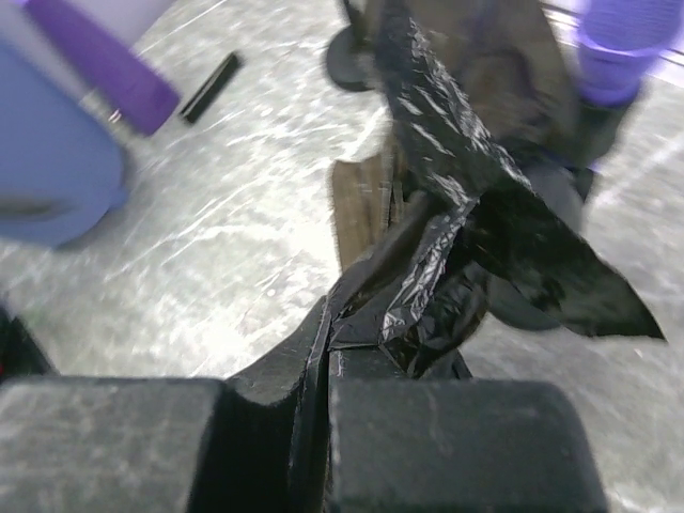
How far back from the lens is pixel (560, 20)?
51.7 centimeters
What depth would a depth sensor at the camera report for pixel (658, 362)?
36.7 centimeters
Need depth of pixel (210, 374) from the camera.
47.2 centimeters
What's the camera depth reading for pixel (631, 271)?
39.7 centimeters
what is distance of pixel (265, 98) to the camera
58.8 centimeters
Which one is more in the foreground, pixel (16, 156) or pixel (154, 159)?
pixel (16, 156)
